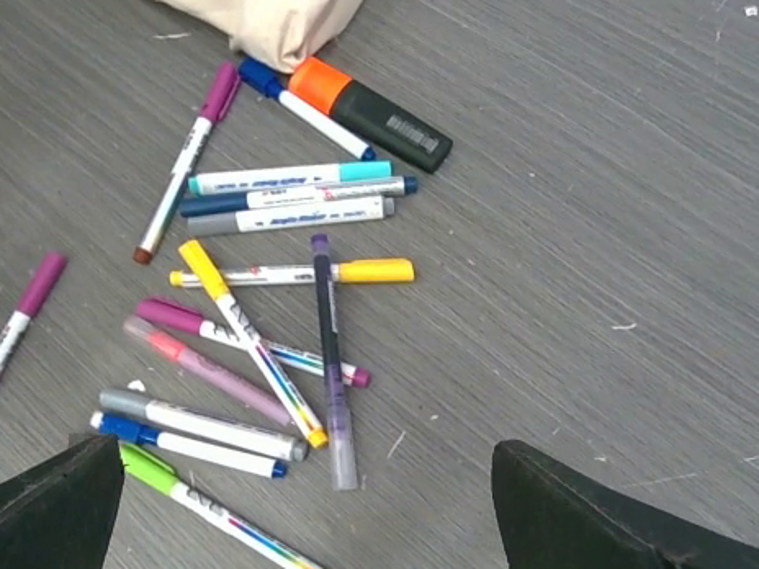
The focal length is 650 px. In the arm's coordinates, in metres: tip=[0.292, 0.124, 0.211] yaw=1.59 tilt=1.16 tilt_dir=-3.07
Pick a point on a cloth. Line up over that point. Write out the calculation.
Cloth: pixel (277, 17)
Spot straight below the gripper: (354, 513)
Offset right in the image ≈ -0.037 m
Offset up in the image ≈ 0.281 m
Image right, in the arm's axes = (cos(yaw), sin(yaw)) = (cos(1.59), sin(1.59)) = (-0.019, 1.000)
Image up, in the arm's axes = (-sin(yaw), cos(yaw)) = (-1.000, -0.019)
Move = offset right × image right + offset up × image up = -0.037 × (-0.019, 1.000) + 0.281 × (-1.000, -0.019) = (-0.280, -0.042) m
Target = tip + move = (0.292, 0.124) + (-0.280, -0.042) = (0.012, 0.082) m
Length of the move = √((-0.280)² + (-0.042)²) = 0.283 m
Lined up before the move (within 0.02 m)? 0.283 ≥ 0.02, so no
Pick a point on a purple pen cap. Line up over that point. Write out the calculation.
Purple pen cap: pixel (226, 82)
Spot straight below the gripper: (354, 513)
Offset right in the image ≈ -0.074 m
Offset up in the image ≈ 0.265 m
Image right, in the arm's axes = (cos(yaw), sin(yaw)) = (cos(1.59), sin(1.59)) = (-0.019, 1.000)
Image up, in the arm's axes = (-sin(yaw), cos(yaw)) = (-1.000, -0.019)
Move = offset right × image right + offset up × image up = -0.074 × (-0.019, 1.000) + 0.265 × (-1.000, -0.019) = (-0.264, -0.079) m
Target = tip + move = (0.292, 0.124) + (-0.264, -0.079) = (0.028, 0.045) m
Length of the move = √((-0.264)² + (-0.079)²) = 0.276 m
Lined up before the move (within 0.02 m)? 0.276 ≥ 0.02, so no
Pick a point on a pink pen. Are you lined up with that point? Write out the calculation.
Pink pen: pixel (138, 327)
Spot straight below the gripper: (354, 513)
Offset right in the image ≈ -0.122 m
Offset up in the image ≈ 0.105 m
Image right, in the arm's axes = (cos(yaw), sin(yaw)) = (cos(1.59), sin(1.59)) = (-0.019, 1.000)
Image up, in the arm's axes = (-sin(yaw), cos(yaw)) = (-1.000, -0.019)
Move = offset right × image right + offset up × image up = -0.122 × (-0.019, 1.000) + 0.105 × (-1.000, -0.019) = (-0.103, -0.124) m
Target = tip + move = (0.292, 0.124) + (-0.103, -0.124) = (0.189, 0.000) m
Length of the move = √((-0.103)² + (-0.124)²) = 0.161 m
Lined up (within 0.02 m)? 0.161 ≥ 0.02, so no
